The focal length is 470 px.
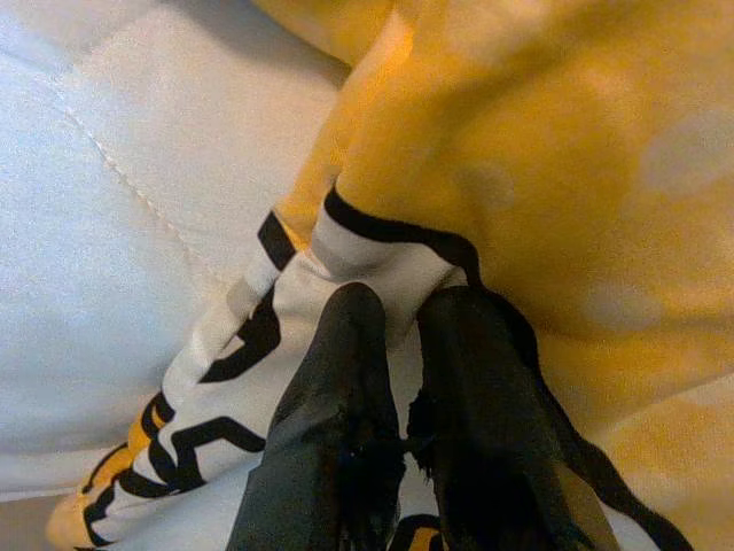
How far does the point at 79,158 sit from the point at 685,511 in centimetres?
15.4

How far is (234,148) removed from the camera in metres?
0.117

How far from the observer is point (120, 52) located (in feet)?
0.370

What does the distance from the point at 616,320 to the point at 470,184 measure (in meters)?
0.035

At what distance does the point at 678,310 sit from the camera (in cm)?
7.5

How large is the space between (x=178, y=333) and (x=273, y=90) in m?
0.069

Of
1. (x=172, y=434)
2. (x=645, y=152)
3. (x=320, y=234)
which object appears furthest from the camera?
(x=172, y=434)

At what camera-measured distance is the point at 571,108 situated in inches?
2.53

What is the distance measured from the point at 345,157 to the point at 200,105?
53 mm

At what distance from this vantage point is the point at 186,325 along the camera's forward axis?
124 mm

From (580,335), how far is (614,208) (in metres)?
0.027

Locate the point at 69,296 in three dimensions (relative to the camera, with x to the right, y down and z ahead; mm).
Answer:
(-76, 6, 118)

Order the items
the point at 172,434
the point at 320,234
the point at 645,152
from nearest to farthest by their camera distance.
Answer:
the point at 645,152, the point at 320,234, the point at 172,434

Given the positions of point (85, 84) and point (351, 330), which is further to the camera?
point (85, 84)

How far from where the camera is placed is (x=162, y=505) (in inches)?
5.70

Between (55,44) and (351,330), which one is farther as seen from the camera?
(55,44)

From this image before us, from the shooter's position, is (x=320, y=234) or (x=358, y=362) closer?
(x=358, y=362)

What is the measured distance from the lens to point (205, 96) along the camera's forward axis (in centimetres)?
11.6

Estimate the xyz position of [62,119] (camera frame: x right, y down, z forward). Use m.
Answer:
(-0.073, -0.036, 0.110)

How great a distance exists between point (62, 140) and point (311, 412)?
95 millimetres

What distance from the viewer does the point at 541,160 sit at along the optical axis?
0.068m

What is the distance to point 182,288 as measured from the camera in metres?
0.121

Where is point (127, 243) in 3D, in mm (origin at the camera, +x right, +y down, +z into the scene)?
(-61, -7, 117)
